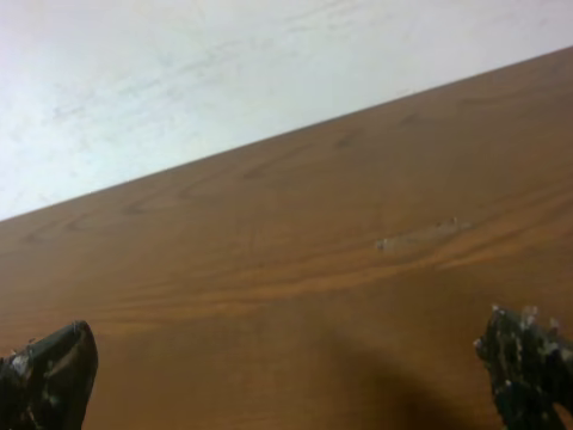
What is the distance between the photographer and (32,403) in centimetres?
7.7

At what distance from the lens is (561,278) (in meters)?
0.27

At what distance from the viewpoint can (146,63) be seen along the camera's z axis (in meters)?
0.56

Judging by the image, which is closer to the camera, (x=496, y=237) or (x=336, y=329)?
(x=336, y=329)

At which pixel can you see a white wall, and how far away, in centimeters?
(198, 83), 57.1 centimeters

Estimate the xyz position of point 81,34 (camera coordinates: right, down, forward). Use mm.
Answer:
(-290, -256, 537)

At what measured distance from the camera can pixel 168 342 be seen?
13.38 inches

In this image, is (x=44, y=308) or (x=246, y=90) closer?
(x=44, y=308)

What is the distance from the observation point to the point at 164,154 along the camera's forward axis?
2.110ft

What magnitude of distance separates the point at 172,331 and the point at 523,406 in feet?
1.04

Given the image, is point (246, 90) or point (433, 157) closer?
point (433, 157)

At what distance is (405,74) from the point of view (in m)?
0.56

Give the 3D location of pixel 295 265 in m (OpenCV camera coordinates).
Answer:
(0.008, 0.048, 0.367)

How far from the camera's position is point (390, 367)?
0.26 meters

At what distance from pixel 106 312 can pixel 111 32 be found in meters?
0.39

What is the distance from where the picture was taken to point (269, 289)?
0.35 m

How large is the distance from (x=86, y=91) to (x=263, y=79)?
0.900 feet

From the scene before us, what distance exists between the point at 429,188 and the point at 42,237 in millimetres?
575
